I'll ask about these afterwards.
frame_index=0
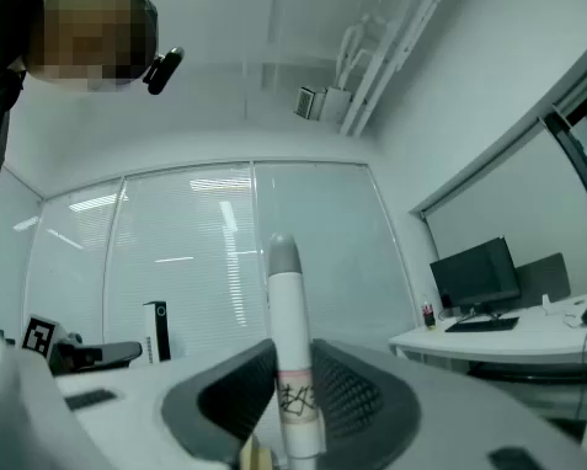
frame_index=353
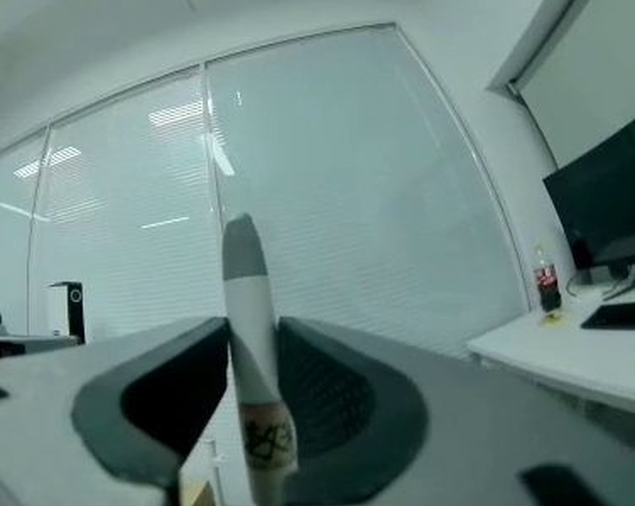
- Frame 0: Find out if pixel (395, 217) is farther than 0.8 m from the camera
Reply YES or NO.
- YES
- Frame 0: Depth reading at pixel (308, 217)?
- 1.42 m
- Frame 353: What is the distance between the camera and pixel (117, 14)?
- 1.07 m
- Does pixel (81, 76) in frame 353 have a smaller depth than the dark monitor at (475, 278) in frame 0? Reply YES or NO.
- NO
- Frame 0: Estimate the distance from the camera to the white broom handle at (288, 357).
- 0.08 m
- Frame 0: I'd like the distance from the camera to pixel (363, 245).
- 1.40 m
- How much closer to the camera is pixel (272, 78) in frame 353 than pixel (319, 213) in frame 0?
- 0.41 m
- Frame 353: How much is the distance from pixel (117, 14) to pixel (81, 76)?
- 0.74 m
